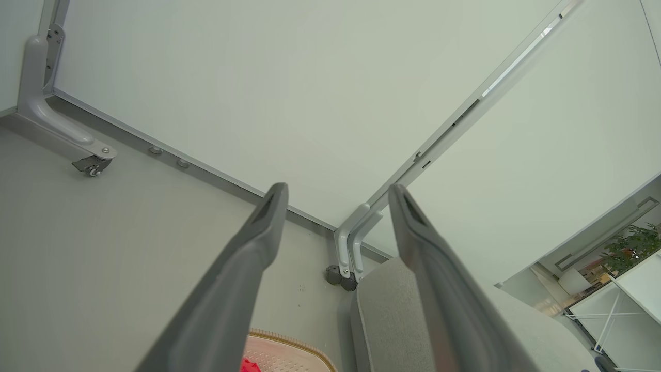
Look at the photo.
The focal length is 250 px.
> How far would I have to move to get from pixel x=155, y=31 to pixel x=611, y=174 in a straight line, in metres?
1.686 meters
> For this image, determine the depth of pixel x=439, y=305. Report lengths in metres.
0.064 meters
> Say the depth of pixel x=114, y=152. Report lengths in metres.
0.605 meters
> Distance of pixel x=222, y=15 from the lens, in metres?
0.571 meters
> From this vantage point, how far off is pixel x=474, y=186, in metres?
0.951 meters
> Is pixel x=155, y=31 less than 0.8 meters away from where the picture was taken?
Yes
